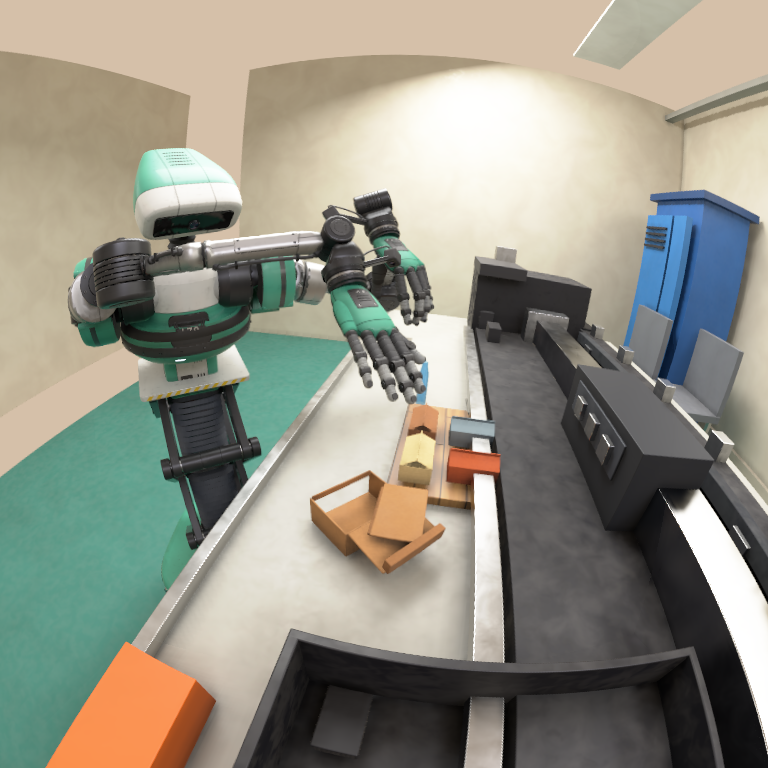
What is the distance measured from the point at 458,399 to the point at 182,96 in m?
4.96

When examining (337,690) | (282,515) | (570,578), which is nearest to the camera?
(337,690)

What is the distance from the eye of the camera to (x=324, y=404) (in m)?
0.98

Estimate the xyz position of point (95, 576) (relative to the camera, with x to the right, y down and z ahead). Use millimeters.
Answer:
(-1204, 803, 1062)

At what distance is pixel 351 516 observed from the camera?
61.3 centimetres

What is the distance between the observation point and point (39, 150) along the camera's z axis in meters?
1.68

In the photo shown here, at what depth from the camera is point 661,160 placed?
2.46m

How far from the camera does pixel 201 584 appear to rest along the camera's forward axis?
1.462 ft

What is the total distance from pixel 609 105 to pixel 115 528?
4912mm

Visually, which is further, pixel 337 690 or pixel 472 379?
pixel 472 379

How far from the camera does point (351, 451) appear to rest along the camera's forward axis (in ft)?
2.62

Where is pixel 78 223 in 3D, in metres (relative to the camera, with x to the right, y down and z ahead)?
(-2.875, -1.510, 2.407)

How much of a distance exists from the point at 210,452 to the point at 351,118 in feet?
11.28

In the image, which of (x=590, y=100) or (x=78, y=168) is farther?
(x=590, y=100)

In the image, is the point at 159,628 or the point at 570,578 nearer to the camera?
the point at 159,628

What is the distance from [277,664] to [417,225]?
3509mm

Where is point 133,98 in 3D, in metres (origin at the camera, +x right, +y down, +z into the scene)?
(-2.661, -3.032, 2.440)

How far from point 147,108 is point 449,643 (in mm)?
4913

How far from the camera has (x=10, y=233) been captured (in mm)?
1700

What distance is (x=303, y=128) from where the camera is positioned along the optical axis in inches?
118.96

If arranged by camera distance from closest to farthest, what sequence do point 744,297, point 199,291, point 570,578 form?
point 570,578, point 199,291, point 744,297

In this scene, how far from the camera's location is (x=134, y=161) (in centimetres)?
284.0

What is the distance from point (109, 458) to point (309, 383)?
1.61 m
